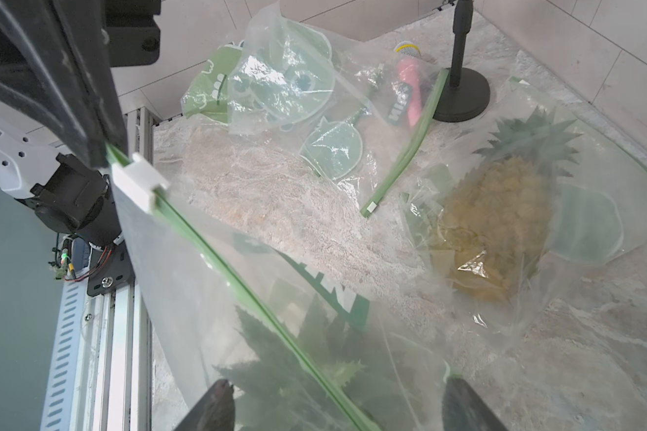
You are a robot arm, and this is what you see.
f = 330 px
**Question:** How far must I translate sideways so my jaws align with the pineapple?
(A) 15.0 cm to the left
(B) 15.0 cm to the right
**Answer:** (B) 15.0 cm to the right

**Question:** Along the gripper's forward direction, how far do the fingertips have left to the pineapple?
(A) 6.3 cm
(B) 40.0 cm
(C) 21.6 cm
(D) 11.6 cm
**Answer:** (C) 21.6 cm

